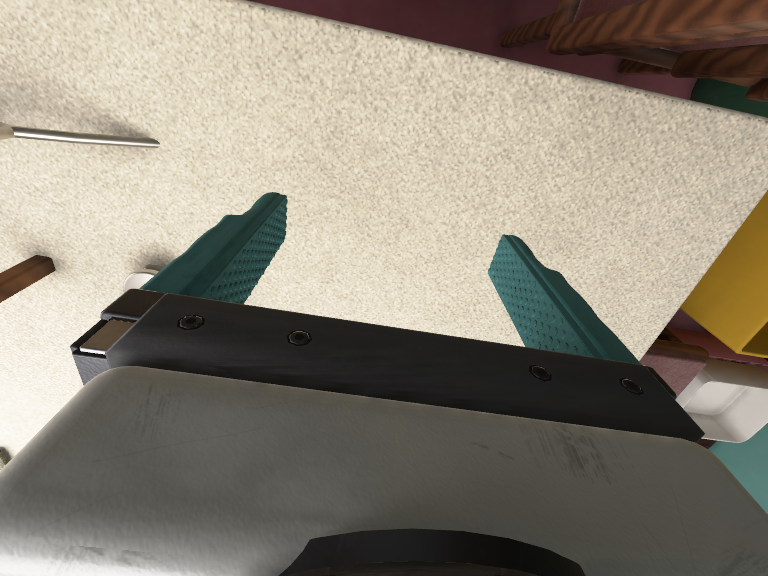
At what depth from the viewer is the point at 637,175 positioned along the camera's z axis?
0.442 meters

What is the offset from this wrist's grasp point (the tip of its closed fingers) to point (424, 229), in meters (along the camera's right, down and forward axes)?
(0.051, -0.053, 0.297)

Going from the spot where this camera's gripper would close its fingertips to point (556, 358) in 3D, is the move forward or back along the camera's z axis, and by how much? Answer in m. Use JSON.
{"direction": "back", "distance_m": 0.105}

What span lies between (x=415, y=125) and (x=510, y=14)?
0.851 m

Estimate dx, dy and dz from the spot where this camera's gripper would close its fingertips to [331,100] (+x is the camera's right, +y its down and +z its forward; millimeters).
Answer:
(-65, -188, 217)

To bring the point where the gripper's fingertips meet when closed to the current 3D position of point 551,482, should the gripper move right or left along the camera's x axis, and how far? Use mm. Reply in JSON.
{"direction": "right", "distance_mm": 20}

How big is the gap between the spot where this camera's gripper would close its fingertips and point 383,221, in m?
0.298

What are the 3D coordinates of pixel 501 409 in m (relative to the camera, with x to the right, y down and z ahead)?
(0.021, 0.022, 0.064)

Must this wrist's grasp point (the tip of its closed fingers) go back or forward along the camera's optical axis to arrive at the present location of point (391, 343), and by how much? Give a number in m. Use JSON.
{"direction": "back", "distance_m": 0.111}

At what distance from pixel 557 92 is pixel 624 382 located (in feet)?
1.397

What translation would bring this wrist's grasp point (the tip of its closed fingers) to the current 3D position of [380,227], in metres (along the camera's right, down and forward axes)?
(-0.010, -0.056, 0.296)

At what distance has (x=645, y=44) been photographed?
0.429 metres

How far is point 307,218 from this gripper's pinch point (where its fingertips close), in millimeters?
317

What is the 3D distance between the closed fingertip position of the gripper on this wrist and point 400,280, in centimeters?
34.0

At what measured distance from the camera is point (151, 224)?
1.573ft

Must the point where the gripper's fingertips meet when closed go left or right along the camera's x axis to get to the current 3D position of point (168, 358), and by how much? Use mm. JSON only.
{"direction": "left", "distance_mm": 41}

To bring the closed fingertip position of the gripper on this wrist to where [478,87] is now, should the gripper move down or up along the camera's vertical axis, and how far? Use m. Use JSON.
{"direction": "up", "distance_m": 0.198}

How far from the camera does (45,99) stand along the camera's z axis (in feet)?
1.318

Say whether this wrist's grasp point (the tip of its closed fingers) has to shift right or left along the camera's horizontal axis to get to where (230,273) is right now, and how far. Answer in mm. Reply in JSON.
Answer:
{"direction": "left", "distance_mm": 54}

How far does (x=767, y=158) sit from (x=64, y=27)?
2.686 feet
